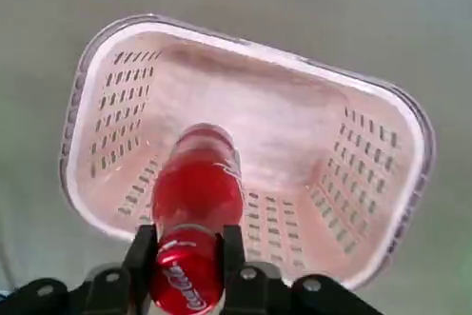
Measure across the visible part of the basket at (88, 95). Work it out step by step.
True size ≈ 30.4 cm
Edges: (68, 107), (415, 203)
Size in the image = √((415 - 68)² + (203 - 107)²) = 360 px
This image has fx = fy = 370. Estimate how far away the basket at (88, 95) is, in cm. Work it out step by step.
Depth = focal length × true size / size in the image = 370 × 30.4 / 360 = 31.2 cm
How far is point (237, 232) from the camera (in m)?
0.137
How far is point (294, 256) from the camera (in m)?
0.383
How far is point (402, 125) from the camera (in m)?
0.301
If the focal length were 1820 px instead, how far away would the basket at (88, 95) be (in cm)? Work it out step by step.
Depth = focal length × true size / size in the image = 1820 × 30.4 / 360 = 153.7 cm
